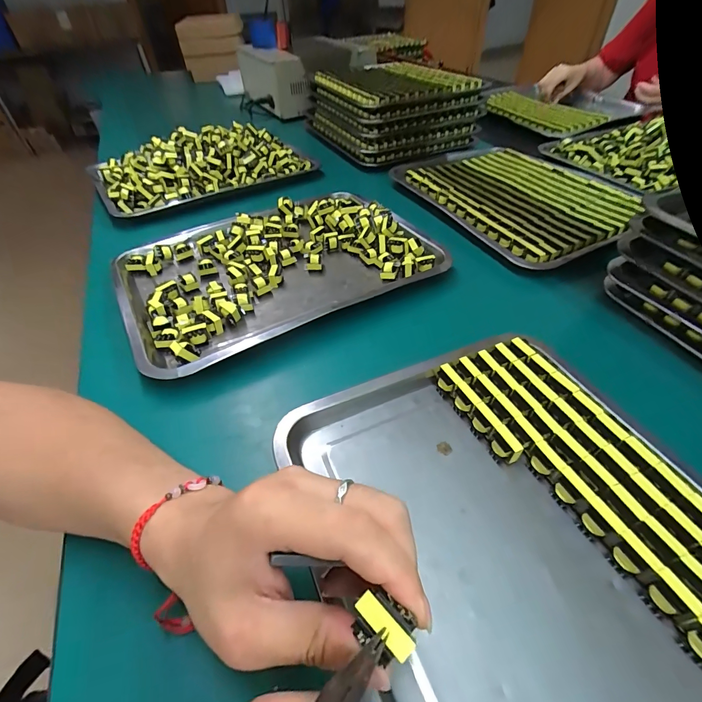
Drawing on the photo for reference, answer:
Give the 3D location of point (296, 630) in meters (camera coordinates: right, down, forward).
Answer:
(-0.021, 0.111, 0.147)

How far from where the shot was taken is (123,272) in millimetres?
490

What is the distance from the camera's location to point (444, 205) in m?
0.592

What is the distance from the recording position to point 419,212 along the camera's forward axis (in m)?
0.620

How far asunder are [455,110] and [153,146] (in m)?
0.584

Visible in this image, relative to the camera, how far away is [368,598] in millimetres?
144

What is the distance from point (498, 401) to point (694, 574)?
15.3 cm

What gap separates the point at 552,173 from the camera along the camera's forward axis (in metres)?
0.644

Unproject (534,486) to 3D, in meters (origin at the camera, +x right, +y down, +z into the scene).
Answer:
(0.142, 0.104, 0.285)

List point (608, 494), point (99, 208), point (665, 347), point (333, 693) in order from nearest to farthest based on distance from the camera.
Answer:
point (333, 693), point (608, 494), point (665, 347), point (99, 208)

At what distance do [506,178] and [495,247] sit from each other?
0.208 meters

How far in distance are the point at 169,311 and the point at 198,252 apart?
0.157 m

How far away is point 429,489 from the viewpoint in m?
0.282

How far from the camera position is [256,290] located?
45.0 cm

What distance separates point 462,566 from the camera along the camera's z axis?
0.812 feet

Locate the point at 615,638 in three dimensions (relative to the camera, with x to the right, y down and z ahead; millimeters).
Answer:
(158, 171, 220)

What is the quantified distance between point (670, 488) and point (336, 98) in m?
0.867

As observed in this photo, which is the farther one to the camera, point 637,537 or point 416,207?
point 416,207

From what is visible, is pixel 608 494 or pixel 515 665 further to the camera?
pixel 608 494

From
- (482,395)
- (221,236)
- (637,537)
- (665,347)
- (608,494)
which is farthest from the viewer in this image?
(221,236)

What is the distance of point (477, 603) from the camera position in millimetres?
233

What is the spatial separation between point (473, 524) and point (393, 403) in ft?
0.382

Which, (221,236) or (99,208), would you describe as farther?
(99,208)
